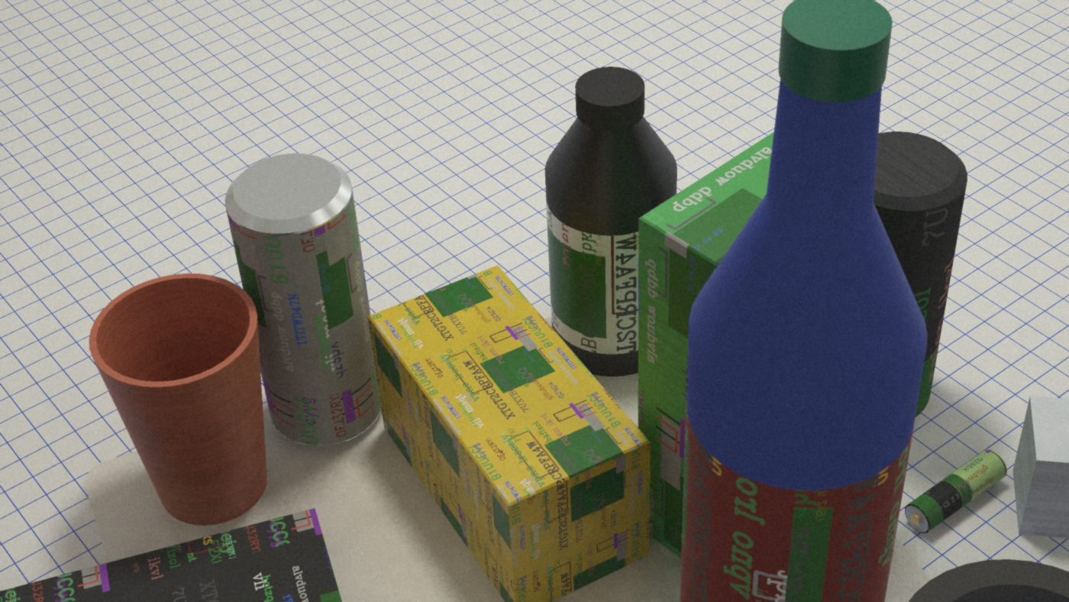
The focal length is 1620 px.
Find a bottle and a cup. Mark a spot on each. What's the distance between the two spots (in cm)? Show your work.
Bottle: at (805, 347), depth ≈ 48.8 cm
Cup: at (195, 415), depth ≈ 65.9 cm
Offset in the image plane ≈ 22.2 cm
Depth offset = 65.9 - 48.8 = 17.1 cm
Straight-line distance = sqrt(offset in the image plane^2 + depth offset^2) = sqrt(22.2^2 + 17.1^2) = 28.0 cm
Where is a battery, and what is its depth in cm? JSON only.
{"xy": [955, 491], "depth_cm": 69.5}
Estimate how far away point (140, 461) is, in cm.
74.5
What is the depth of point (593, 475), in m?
0.639
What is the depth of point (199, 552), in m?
0.684
